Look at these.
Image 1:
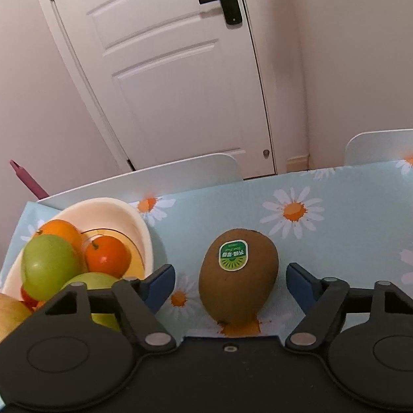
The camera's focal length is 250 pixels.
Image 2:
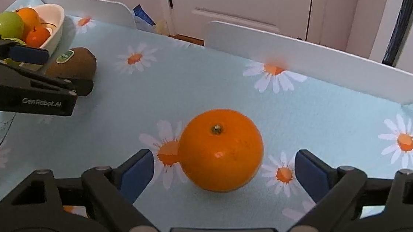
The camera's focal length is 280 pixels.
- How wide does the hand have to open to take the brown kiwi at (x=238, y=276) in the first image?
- Roughly 4.6 centimeters.
